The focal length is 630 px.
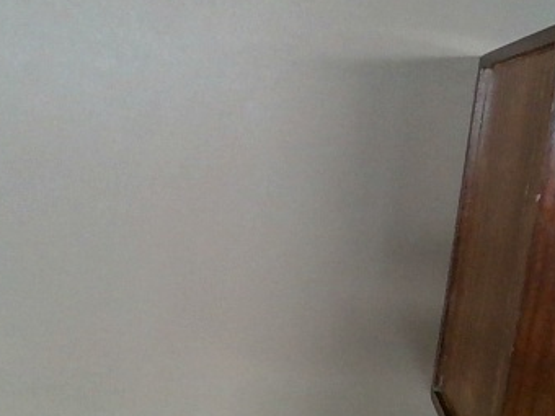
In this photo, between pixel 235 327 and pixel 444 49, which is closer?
pixel 444 49

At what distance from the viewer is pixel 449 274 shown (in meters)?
0.632

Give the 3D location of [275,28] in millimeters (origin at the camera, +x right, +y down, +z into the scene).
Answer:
(-2, -173, 614)

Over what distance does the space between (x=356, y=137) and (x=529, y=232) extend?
0.239 m

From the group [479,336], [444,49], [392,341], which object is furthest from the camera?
[392,341]

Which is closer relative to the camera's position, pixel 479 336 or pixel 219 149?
pixel 479 336

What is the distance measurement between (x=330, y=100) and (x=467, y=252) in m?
0.195

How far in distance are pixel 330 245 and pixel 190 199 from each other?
14.8cm

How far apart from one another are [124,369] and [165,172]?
214 mm

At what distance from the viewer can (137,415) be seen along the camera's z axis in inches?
26.49

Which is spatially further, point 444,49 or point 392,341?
point 392,341

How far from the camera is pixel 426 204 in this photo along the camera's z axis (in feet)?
2.055

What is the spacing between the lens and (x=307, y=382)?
657 millimetres

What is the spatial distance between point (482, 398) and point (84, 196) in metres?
0.422

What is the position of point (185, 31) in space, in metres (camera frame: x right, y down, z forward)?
(-0.089, -0.171, 0.620)

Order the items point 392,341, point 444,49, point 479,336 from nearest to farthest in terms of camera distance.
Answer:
point 479,336
point 444,49
point 392,341

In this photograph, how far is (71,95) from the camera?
2.080 feet

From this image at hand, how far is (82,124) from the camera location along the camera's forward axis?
0.637 meters

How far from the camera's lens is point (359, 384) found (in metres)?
0.654

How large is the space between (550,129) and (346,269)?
0.919 feet

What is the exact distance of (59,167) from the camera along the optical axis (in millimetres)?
644

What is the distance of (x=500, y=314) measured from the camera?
1.515ft

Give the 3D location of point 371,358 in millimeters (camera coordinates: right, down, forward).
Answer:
(97, 155, 649)
